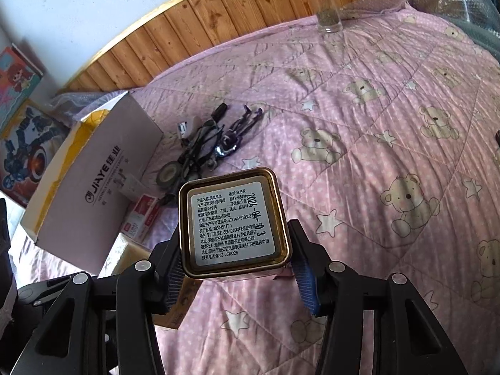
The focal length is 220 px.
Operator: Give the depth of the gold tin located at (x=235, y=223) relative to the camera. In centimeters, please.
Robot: About 9.2 cm.
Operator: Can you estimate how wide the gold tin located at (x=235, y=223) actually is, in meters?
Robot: Maybe 0.048 m.
